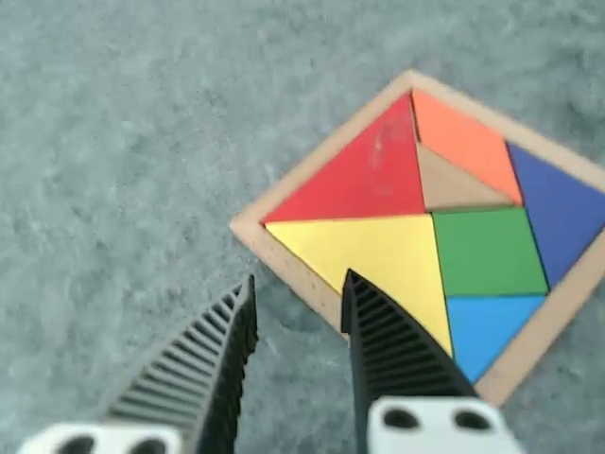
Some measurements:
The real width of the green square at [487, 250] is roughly 36 millimeters.
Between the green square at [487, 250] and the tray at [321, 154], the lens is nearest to the green square.
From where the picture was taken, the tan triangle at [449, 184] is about 181 millimeters away.
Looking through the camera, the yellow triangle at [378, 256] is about 170 millimeters away.
